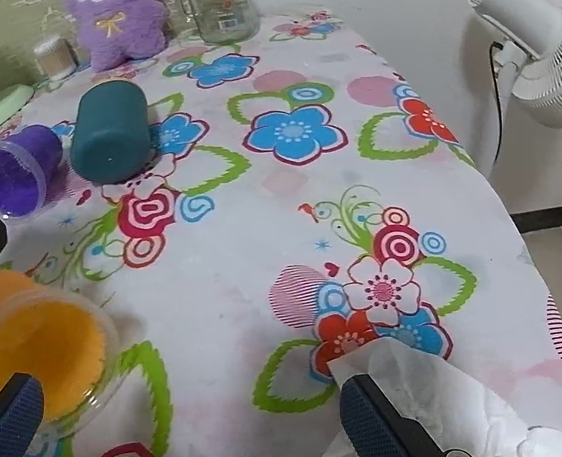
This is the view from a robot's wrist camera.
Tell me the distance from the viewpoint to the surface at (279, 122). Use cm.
31.8 centimeters
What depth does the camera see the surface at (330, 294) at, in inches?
7.6 inches
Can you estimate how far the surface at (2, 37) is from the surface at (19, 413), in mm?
727 millimeters
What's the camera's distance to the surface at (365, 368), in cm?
16.0 centimeters
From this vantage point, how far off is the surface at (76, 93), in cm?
47.8 centimeters
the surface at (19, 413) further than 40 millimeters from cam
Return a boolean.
true
